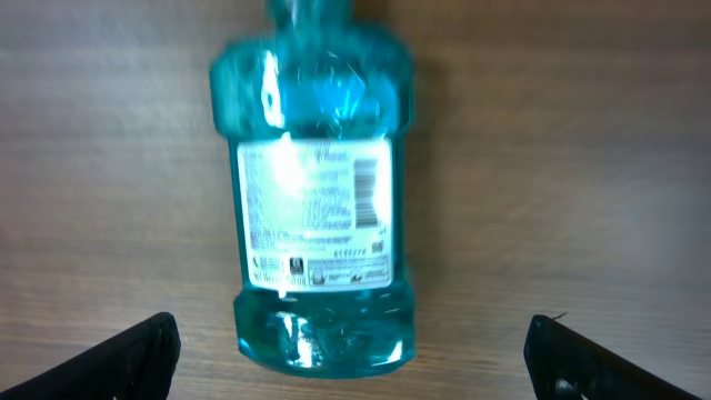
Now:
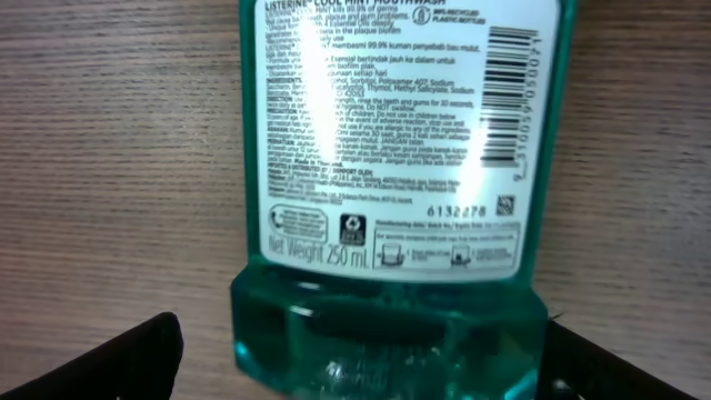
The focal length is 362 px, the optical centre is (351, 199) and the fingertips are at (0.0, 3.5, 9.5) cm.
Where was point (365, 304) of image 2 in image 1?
[306, 306]
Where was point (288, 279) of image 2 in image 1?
[265, 295]
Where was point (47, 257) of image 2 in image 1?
[72, 278]
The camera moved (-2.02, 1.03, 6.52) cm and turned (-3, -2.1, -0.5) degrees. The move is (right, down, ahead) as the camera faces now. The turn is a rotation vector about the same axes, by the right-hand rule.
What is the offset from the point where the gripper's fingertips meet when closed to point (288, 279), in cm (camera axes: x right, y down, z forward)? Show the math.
Same point in image 1: (265, 295)
Lens distortion: small
Corrected for the turn = (265, 295) rotated by (3, 2.1, 0.5) degrees = (279, 274)
Parallax in x = 279 - 288 = -9 px, too small to triangulate
Depth by eye ≈ 7.5 cm
Right of the camera = (x - centre x) · depth / focal length = (288 - 351) · 7.5 / 362 = -1.3 cm
Down from the camera = (y - centre y) · depth / focal length = (279 - 199) · 7.5 / 362 = 1.7 cm
Offset = (right, down, depth) - fingertips = (-1.3, 1.7, 7.5) - (0.0, 3.5, 9.5) = (-1.3, -1.8, -2.0) cm
Is that point where the fingertips would close? no
